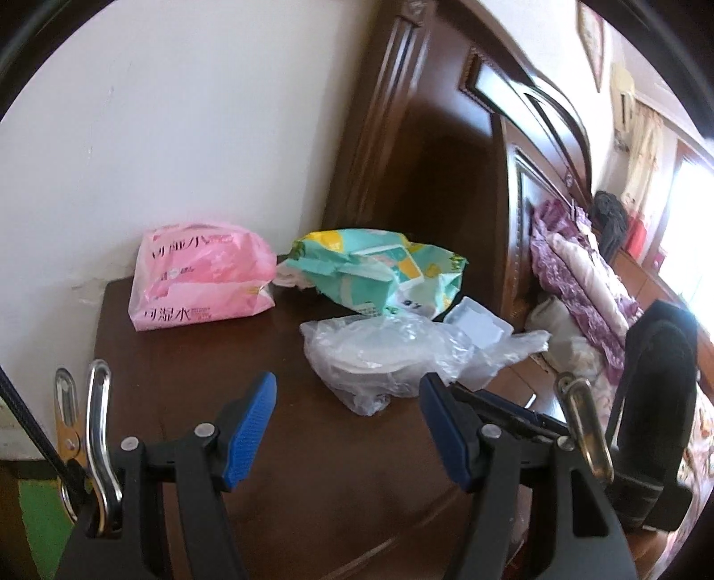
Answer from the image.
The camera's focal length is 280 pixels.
Of the pink tissue pack at <201, 277> and the surface at <353, 189>, the camera is farther from the surface at <353, 189>.
Of the dark wooden nightstand at <187, 366> and the white plastic tray at <477, 321>, the camera is farther from the white plastic tray.
Of the tall wooden headboard at <446, 156> and the white wall at <177, 133>, the camera is farther from the tall wooden headboard.
Of the surface at <456, 265> and the torn green wet-wipe pack at <380, 271>, the camera is farther from the surface at <456, 265>.
